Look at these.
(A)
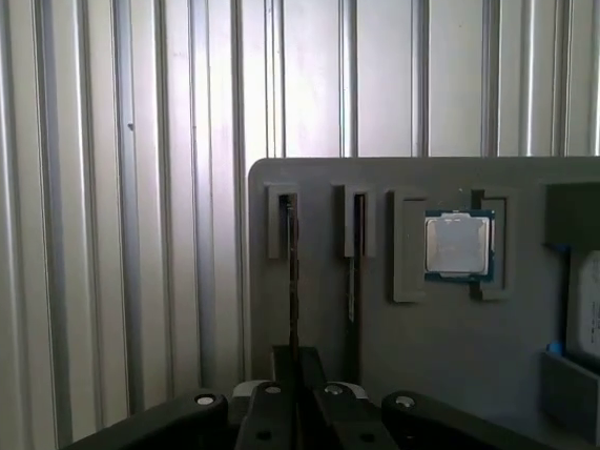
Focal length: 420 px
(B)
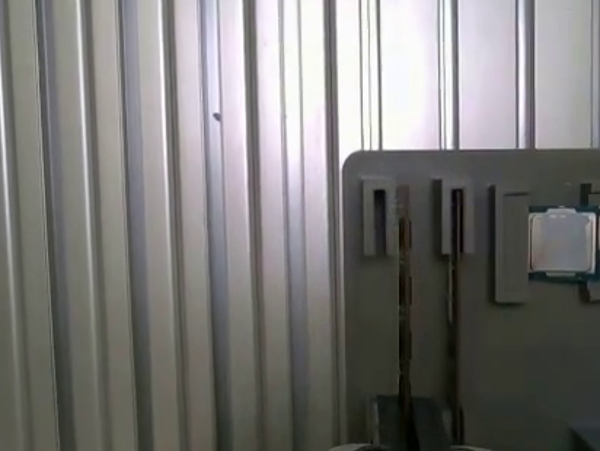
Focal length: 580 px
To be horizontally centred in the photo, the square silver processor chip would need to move left.
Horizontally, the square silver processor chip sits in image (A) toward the right.
